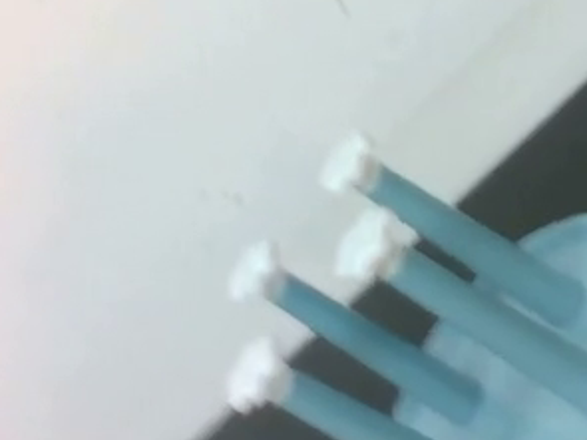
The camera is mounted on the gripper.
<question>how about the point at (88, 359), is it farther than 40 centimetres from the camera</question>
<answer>yep</answer>
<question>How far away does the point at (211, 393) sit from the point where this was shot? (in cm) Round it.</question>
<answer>69 centimetres</answer>
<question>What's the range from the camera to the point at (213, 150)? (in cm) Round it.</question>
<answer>59 centimetres</answer>
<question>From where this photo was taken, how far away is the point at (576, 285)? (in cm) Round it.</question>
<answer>45 centimetres</answer>
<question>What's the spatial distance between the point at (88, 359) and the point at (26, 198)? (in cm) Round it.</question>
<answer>11 centimetres</answer>
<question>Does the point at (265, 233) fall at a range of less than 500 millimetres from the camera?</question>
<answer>nope</answer>
